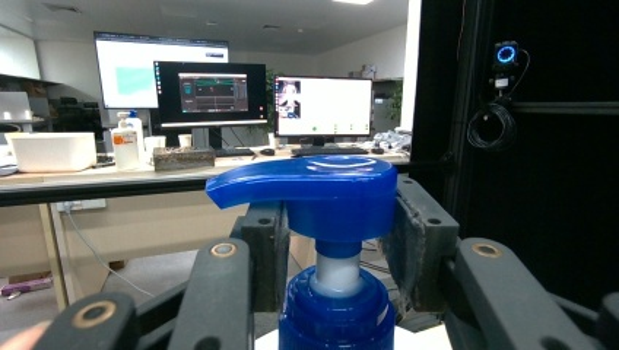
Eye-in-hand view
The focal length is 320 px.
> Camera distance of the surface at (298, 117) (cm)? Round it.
184 cm or so.
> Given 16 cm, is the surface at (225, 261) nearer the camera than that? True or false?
True.
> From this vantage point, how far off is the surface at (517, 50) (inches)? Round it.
Roughly 43 in from the viewpoint.
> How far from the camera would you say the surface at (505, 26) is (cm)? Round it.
Somewhere near 116 cm.
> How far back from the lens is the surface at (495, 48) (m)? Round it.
Maybe 1.15 m.
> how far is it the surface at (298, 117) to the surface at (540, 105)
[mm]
1148 mm or so.
